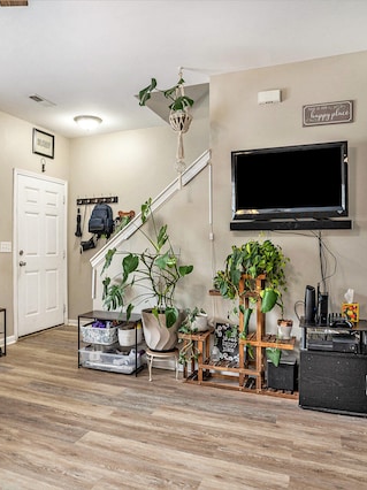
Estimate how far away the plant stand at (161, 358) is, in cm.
338.6
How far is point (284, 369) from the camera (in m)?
3.074
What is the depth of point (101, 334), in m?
3.613
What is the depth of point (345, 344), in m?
2.715
